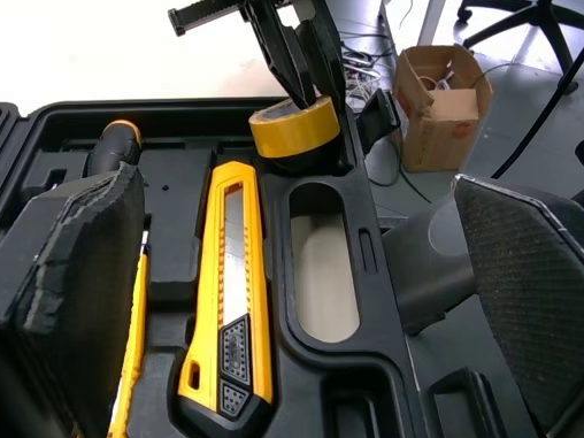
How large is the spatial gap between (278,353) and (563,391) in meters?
0.127

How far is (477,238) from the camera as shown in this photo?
9.4 cm

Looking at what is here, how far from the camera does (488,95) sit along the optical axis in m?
1.161

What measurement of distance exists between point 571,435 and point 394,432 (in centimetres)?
9.9

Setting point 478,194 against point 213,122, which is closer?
point 478,194

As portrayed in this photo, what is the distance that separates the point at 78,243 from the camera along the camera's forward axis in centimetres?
6.2

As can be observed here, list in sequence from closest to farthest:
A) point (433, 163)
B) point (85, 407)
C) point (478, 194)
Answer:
point (85, 407) < point (478, 194) < point (433, 163)

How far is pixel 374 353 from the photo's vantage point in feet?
0.577

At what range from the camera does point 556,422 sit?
69mm

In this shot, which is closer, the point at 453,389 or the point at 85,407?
the point at 85,407

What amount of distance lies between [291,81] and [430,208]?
258mm

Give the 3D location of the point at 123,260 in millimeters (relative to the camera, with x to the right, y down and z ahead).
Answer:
(-30, 7, 79)

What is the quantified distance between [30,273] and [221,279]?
0.480 ft

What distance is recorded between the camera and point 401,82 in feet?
4.173

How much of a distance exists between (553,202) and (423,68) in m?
1.357

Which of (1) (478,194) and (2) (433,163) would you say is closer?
(1) (478,194)

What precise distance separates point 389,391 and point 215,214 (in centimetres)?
11.5

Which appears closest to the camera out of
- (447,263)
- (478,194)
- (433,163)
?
(478,194)

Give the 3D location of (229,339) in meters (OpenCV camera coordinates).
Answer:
(-0.025, 0.048, 0.181)

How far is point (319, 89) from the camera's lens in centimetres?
25.2

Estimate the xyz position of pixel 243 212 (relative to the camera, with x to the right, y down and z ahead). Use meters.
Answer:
(-0.025, -0.004, 0.228)

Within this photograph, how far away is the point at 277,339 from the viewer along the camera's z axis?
0.186m

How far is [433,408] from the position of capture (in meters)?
0.153
